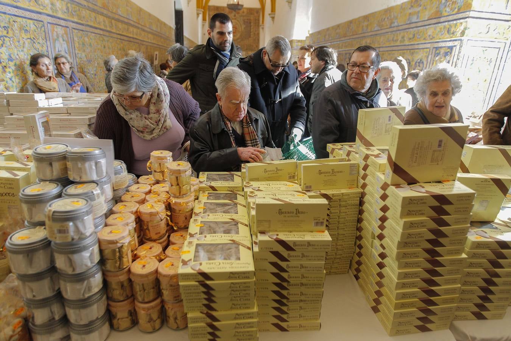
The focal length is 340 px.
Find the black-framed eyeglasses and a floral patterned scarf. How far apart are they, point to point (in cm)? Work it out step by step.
Black-framed eyeglasses: at (130, 99), depth: about 140.7 cm
Floral patterned scarf: at (154, 116), depth: about 150.6 cm
Gap across the image: about 8.8 cm
Depth gap = 150.6 - 140.7 = 9.9 cm
Distance = sqrt(gap across the image^2 + depth gap^2) = sqrt(8.8^2 + 9.9^2) = 13.2 cm
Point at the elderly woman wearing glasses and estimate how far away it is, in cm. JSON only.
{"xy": [144, 114], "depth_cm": 149.4}
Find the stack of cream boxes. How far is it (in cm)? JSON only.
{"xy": [415, 229], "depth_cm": 98.2}
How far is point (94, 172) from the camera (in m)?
0.984
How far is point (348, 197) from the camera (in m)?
1.201
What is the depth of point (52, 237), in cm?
84.7
